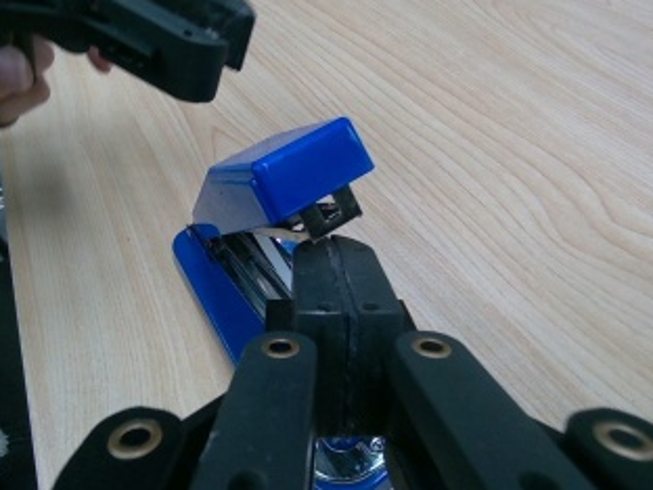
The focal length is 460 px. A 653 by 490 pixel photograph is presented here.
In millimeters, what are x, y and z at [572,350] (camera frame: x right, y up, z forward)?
(88, -38, 170)

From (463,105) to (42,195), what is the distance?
0.246m

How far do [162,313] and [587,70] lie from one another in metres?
0.276

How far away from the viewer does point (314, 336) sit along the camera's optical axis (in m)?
0.078

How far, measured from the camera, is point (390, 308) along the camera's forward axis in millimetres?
80

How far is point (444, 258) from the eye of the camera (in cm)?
20.0

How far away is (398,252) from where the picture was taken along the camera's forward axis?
20.4cm

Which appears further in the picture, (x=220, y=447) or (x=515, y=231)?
(x=515, y=231)

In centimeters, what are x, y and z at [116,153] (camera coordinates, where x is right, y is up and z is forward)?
(-12.7, 5.5, 26.4)

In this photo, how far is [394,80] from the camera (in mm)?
291

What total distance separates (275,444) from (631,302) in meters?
0.179

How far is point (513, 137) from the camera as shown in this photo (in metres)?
0.247

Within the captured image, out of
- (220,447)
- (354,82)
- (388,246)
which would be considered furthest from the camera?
(354,82)

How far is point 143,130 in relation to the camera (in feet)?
0.910

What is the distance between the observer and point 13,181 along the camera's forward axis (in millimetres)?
255

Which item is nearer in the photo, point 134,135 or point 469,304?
point 469,304

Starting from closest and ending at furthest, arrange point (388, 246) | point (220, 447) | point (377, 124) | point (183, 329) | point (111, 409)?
point (220, 447), point (111, 409), point (183, 329), point (388, 246), point (377, 124)

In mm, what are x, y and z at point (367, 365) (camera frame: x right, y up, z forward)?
(7, -20, 78)

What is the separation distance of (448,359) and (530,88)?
253 millimetres

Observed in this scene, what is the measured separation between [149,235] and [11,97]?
8.3 cm

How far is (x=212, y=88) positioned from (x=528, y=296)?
0.143 m

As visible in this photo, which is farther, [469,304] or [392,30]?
[392,30]

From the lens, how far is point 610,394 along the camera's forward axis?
0.160 m
